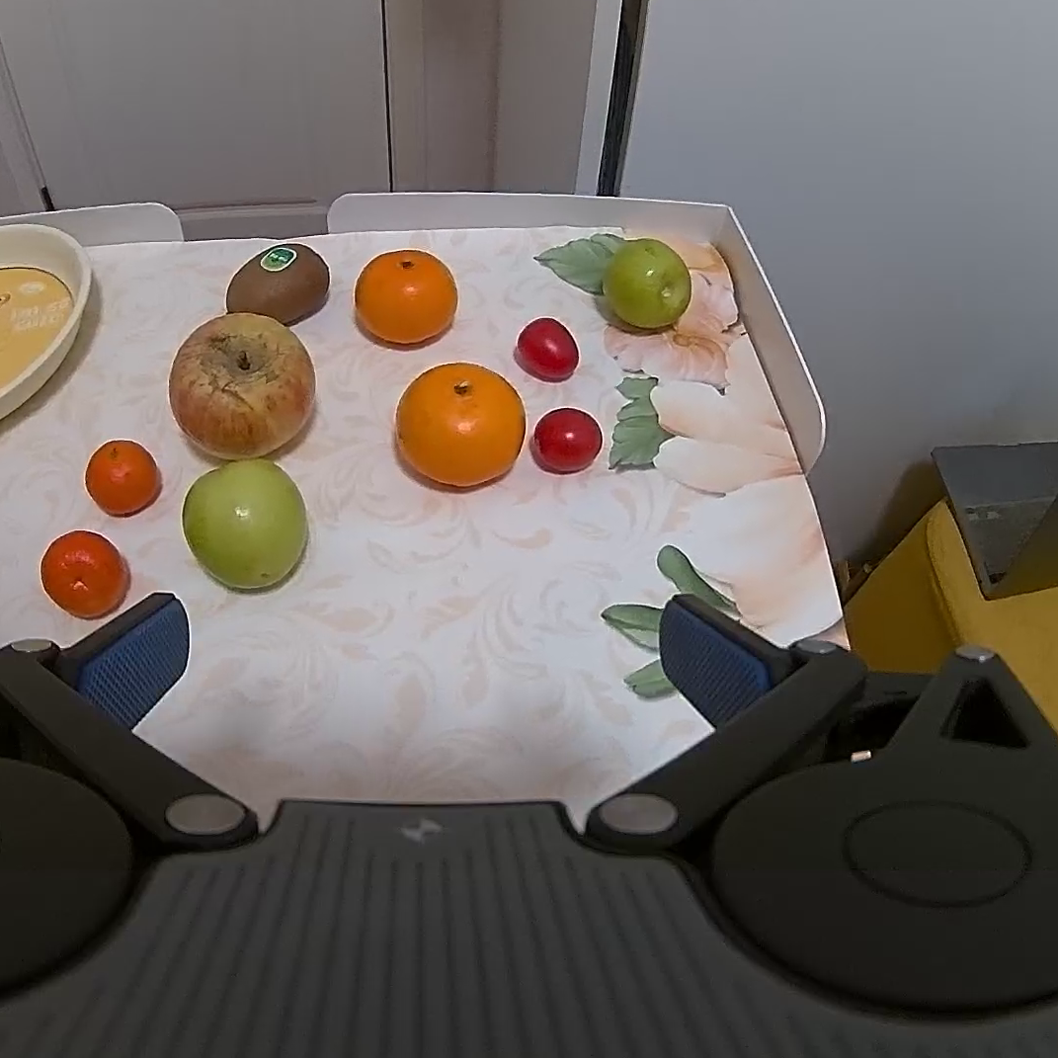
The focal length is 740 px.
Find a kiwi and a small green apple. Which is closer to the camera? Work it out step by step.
Kiwi: pixel (285, 284), depth: about 41.1 cm
Small green apple: pixel (247, 529), depth: about 29.5 cm
Compare the depths: 29.5 < 41.1
Closer: small green apple
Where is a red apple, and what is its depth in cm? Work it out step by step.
Pixel: (241, 383)
Edge pixels: (168, 386), (314, 386)
Size in pixels = 314 - 168 = 146 px
Physical size: about 6.9 cm
Distance from the camera = focal length * physical size / size in pixels = 740 * 6.9 / 146 = 35.0 cm
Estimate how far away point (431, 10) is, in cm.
111.0
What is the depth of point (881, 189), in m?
0.507
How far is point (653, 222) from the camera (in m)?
0.461
